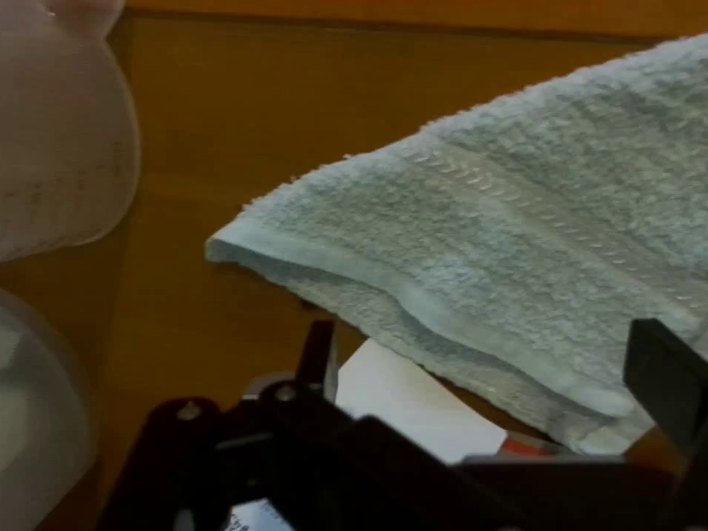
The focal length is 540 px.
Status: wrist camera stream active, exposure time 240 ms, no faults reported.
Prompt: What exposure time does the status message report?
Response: 240 ms.

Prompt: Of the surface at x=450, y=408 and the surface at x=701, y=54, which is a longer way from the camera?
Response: the surface at x=450, y=408

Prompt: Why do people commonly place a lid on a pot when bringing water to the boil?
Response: A lid traps heat, so the water boils more quickly.

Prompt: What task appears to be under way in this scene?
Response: Possibly handling or folding a towel.

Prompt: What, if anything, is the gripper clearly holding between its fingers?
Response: Nothing clearly visible.

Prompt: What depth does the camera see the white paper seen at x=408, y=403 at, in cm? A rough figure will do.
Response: 25 cm

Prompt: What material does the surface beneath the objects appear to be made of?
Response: The surface appears to be made of brown wood.

